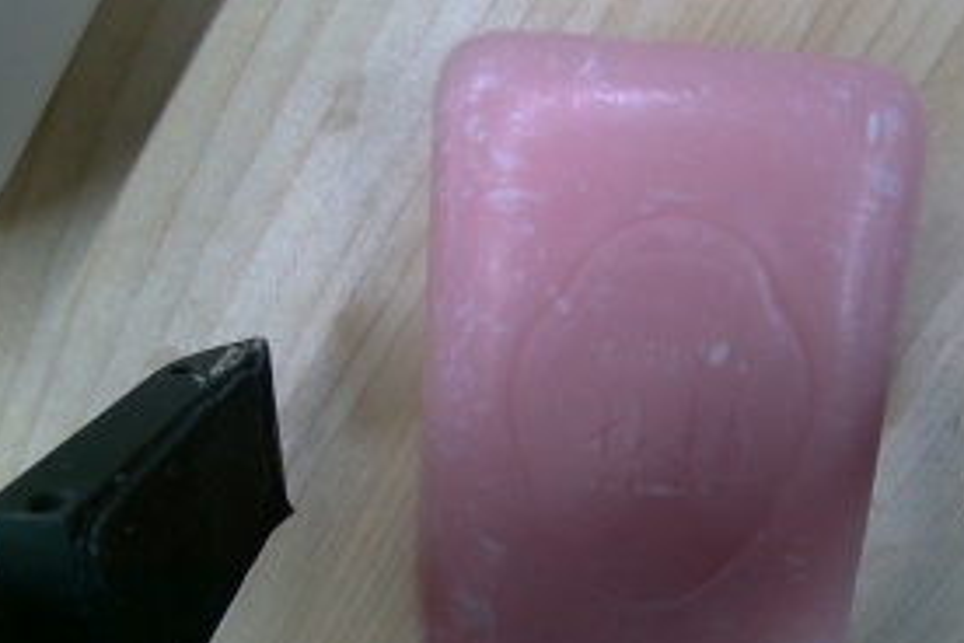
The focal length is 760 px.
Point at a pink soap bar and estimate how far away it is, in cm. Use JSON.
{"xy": [679, 179], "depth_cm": 6.2}
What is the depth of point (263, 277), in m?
0.106
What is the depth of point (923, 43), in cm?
9.8
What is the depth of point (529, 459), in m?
0.066
